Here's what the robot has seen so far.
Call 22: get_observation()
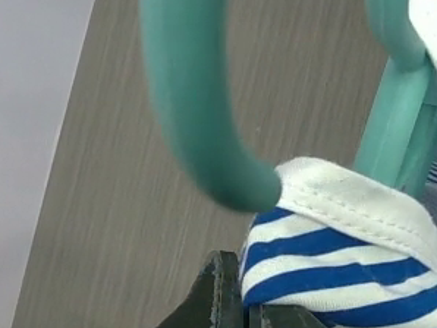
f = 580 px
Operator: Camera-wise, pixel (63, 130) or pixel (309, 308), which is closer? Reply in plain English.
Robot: Pixel (309, 308), I think.
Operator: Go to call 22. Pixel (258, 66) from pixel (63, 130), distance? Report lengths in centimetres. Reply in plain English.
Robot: I get 26.5 centimetres.
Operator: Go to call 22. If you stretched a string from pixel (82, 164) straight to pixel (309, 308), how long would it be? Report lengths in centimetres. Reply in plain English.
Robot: 60.0 centimetres or so.
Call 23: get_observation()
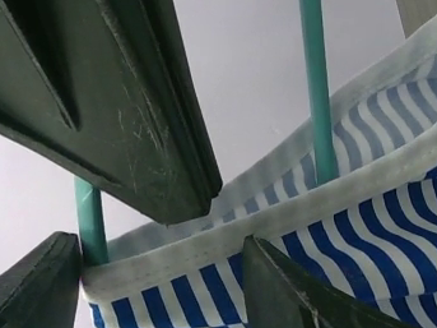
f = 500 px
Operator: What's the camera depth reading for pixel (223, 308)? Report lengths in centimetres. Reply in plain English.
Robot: Approximately 15.0 centimetres.
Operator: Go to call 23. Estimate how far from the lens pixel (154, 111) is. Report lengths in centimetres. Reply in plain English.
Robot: Its depth is about 11.1 centimetres.
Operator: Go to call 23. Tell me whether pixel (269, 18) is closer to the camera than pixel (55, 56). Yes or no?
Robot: no
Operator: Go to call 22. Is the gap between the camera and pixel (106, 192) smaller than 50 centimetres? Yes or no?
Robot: no
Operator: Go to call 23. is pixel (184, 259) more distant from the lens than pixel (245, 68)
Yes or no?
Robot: no
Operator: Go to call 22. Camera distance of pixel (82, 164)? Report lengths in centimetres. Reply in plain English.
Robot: Maybe 68.2 centimetres.
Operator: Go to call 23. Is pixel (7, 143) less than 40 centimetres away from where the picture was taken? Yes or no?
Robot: no
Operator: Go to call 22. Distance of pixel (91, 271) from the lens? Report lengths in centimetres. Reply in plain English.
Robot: The depth is 64.9 centimetres.
